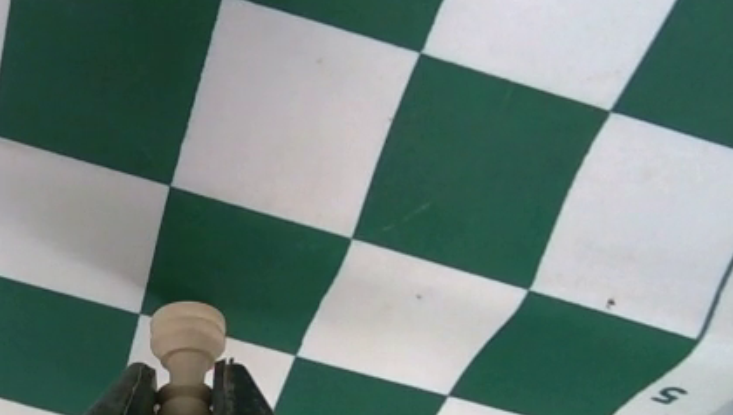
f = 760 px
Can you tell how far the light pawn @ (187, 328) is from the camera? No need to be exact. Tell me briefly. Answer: The camera is 0.16 m from the light pawn @ (187, 328).
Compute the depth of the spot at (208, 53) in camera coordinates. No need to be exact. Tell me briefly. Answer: The camera is 0.14 m from the spot at (208, 53).
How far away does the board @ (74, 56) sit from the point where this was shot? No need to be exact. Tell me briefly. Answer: It's roughly 0.14 m from the lens.
